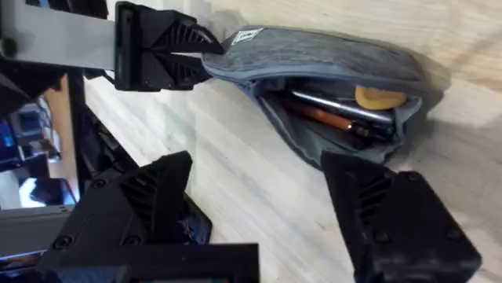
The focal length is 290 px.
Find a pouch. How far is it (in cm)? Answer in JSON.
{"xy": [276, 58], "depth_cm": 23.2}
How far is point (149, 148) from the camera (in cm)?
65.0
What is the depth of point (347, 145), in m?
0.25
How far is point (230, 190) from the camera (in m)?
0.47
